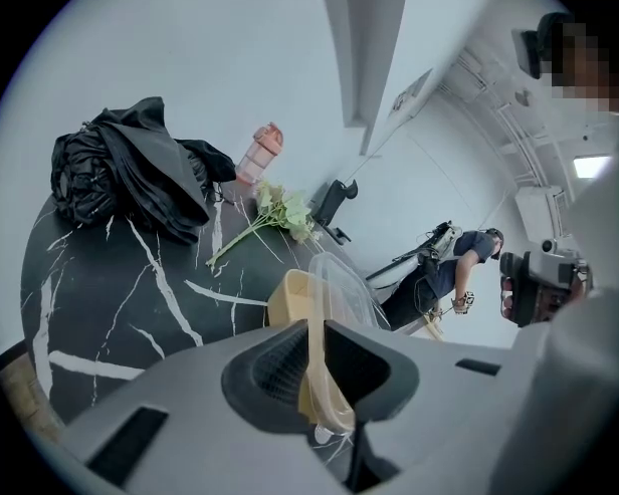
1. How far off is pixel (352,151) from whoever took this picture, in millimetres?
1335 millimetres or so.
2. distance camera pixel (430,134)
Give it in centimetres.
It's roughly 130.3 centimetres from the lens.
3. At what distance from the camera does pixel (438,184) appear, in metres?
It's roughly 1.437 metres from the lens.
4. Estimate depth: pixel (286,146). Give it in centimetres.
Around 67.8 centimetres.
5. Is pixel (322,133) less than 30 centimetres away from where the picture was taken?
No
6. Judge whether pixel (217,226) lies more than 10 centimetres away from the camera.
Yes
